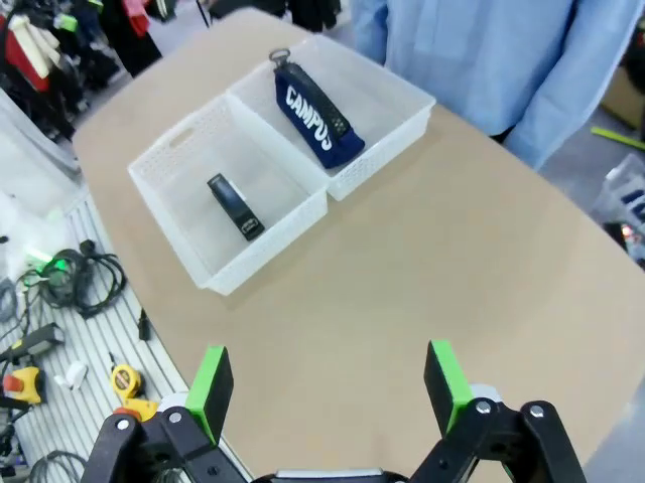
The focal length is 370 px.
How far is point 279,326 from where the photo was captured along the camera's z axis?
0.475 metres

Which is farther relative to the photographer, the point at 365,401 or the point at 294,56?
the point at 294,56

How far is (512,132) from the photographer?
56.3 centimetres

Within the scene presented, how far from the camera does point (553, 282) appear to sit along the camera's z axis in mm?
431

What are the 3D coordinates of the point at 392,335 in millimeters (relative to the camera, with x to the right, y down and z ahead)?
(87, 109, 445)

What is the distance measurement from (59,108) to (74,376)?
95.80 inches

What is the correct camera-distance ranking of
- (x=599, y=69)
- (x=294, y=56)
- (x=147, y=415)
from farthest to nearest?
(x=294, y=56) > (x=147, y=415) > (x=599, y=69)

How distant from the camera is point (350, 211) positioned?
52.8 cm

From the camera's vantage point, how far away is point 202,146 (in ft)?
2.026

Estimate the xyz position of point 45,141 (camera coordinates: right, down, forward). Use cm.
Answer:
(-173.9, -67.6, 175.4)

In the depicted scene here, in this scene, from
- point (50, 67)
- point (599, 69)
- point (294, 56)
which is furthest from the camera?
point (50, 67)

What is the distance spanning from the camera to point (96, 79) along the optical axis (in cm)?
246.5

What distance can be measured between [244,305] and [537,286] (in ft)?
1.324

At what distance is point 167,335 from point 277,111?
434mm

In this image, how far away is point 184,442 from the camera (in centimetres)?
9.1

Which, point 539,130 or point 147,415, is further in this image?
point 147,415

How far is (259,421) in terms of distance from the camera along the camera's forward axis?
1.401 feet

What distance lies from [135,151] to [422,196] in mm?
571

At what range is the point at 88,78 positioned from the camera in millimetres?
2557

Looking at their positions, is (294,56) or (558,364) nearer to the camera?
(558,364)

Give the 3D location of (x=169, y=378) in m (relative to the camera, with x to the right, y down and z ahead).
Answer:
(-0.283, 0.240, 0.608)

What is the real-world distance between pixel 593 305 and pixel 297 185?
47.4 centimetres

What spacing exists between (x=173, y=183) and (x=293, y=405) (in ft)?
1.399
